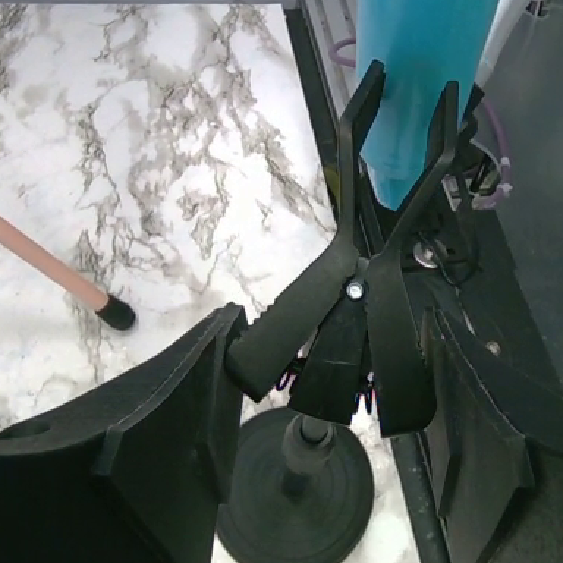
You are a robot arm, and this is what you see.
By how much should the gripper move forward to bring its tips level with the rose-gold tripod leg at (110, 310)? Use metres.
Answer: 0.150 metres
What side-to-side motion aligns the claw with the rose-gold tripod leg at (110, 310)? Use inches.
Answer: 6.8 inches to the left
